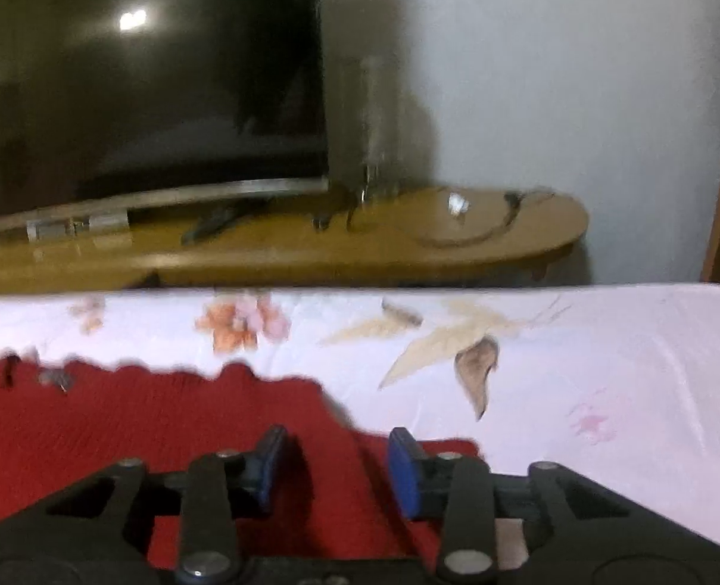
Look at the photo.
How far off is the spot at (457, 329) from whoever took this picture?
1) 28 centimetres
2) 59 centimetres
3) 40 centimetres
1) 28 centimetres
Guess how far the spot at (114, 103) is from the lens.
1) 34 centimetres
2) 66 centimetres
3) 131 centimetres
2) 66 centimetres
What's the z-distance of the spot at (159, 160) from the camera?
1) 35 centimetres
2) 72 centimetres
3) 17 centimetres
2) 72 centimetres
